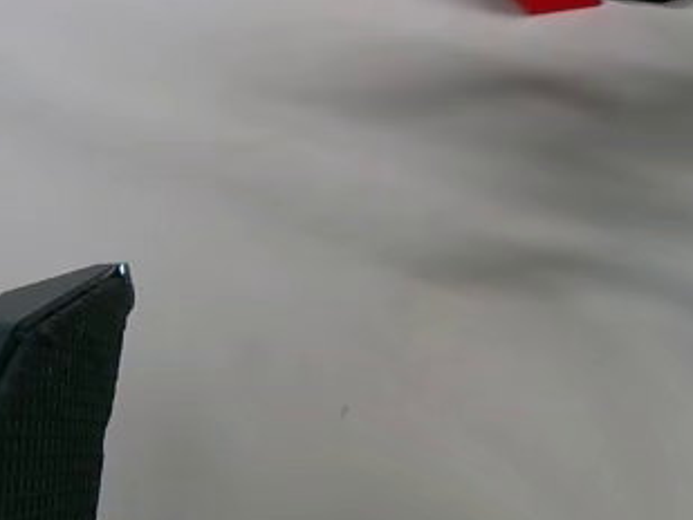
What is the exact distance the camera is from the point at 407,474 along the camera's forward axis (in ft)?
0.550

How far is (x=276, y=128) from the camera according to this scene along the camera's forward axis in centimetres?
26.9

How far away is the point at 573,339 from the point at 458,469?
0.043m

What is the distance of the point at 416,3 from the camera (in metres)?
0.338

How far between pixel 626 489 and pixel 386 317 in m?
0.065

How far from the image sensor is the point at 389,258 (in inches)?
8.54

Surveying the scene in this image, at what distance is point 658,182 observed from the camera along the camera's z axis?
23.7 centimetres

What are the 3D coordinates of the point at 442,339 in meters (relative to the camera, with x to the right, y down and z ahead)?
(0.021, 0.017, 0.195)

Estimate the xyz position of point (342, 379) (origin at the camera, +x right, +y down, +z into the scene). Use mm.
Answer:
(-1, 25, 187)

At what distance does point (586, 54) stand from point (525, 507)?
185 millimetres

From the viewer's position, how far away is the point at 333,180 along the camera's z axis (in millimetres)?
245

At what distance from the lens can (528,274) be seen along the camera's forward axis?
20.9 cm

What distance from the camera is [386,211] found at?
232 mm

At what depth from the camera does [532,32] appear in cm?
31.4

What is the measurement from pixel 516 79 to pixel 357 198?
8.3cm

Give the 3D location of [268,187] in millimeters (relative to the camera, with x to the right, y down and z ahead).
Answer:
(-22, -20, 245)
